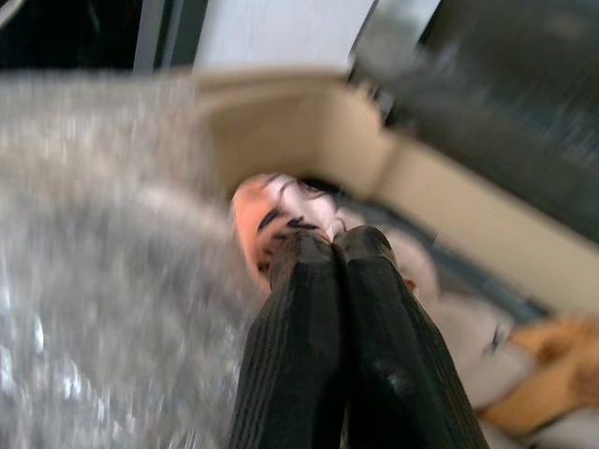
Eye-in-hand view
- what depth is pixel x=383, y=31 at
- The distance between the camera and pixel x=383, y=31 comes out to 34.1 cm.
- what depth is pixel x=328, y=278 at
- The distance between the camera and pixel x=328, y=278 comes out to 7.0 cm.
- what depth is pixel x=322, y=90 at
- The distance between the camera and pixel x=322, y=90 comes out to 34.6 cm.
